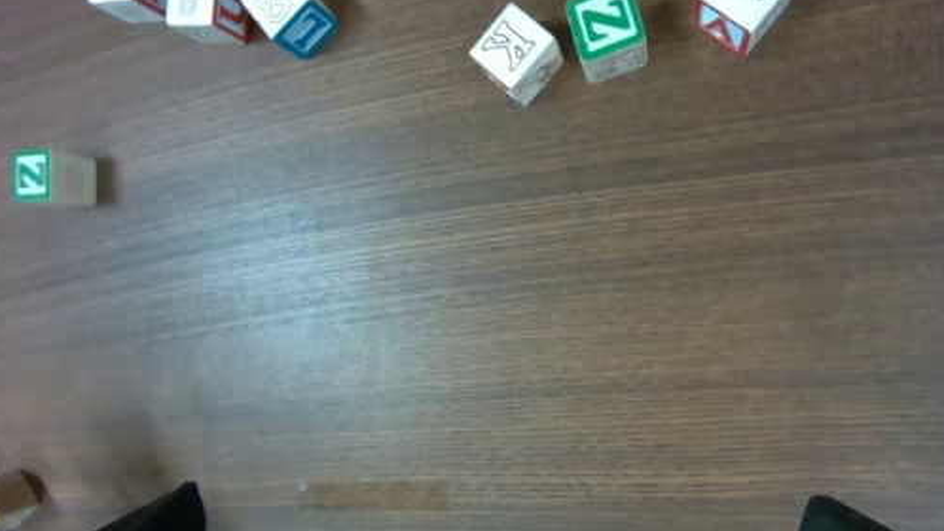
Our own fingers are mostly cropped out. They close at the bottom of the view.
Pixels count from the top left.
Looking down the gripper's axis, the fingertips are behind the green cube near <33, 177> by 0.277 m.
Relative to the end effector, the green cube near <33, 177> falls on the left.
